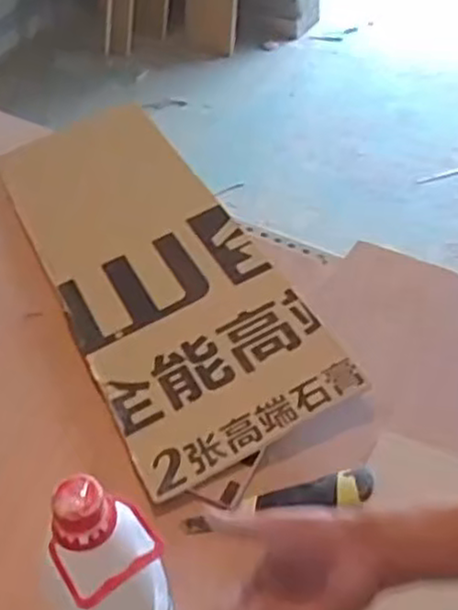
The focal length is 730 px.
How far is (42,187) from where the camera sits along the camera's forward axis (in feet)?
3.656

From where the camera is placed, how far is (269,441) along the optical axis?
0.806 m

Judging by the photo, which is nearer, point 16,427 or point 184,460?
point 184,460

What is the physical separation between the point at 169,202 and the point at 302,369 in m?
0.350

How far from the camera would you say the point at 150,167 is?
109.3 cm

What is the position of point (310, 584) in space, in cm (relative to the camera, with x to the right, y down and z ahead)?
(6.3, 21.3, 57.4)

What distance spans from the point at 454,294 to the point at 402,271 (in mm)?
78

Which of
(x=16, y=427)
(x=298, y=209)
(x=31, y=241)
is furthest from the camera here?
(x=298, y=209)

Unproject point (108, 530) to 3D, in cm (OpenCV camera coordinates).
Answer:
(-7.7, 14.3, 47.4)

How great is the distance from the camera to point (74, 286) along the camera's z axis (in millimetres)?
1001

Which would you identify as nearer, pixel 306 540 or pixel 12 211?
pixel 306 540

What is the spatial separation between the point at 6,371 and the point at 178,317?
0.765 feet

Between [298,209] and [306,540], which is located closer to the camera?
[306,540]

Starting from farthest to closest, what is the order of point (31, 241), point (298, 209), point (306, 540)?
point (298, 209), point (31, 241), point (306, 540)

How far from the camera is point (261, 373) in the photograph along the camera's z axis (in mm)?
860

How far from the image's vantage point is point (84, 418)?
3.087ft

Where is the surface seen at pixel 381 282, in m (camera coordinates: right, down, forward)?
(0.211, -0.033, 1.007)

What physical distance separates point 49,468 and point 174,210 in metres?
0.391

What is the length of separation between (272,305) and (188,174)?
280mm

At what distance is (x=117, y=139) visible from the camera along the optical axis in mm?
1143

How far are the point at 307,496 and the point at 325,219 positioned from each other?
1534 millimetres

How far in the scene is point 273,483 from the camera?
80.6 cm

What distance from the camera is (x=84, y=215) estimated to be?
1065 millimetres
